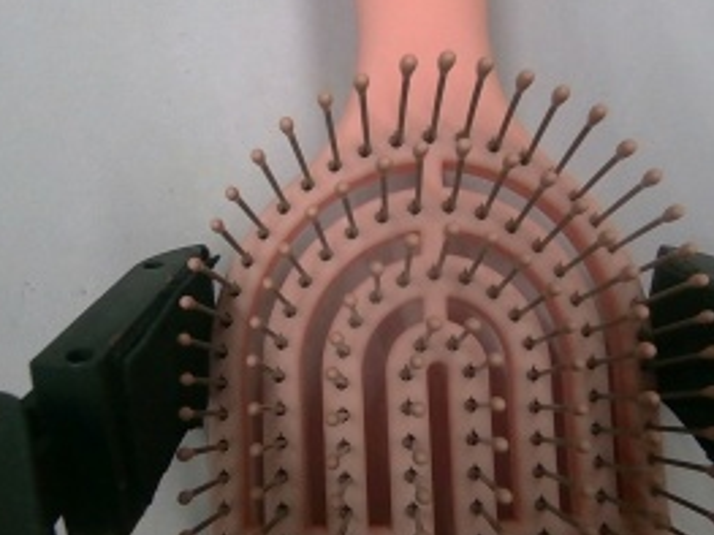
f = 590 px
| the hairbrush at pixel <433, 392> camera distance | 77 mm |
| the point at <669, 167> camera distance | 105 mm |
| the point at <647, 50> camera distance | 110 mm |
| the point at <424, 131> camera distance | 76 mm |
